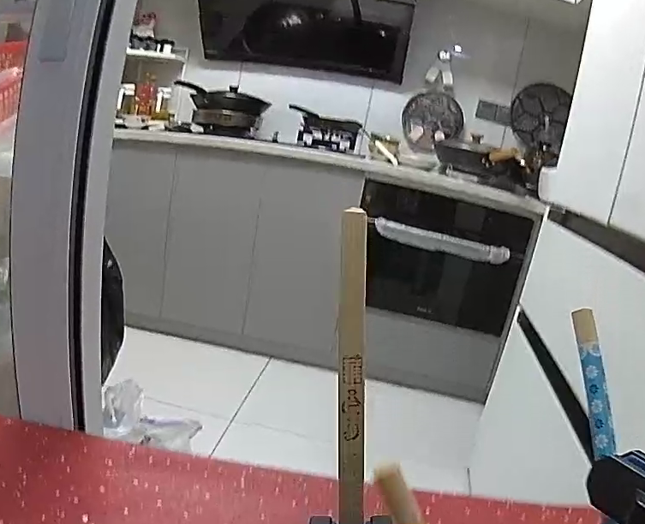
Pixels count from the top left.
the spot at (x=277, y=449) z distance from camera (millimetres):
1416
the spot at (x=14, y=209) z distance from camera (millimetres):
411
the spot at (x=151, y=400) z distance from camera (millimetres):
1570
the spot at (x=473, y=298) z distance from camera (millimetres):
1812
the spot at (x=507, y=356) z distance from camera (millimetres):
1301
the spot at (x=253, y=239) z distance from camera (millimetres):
1901
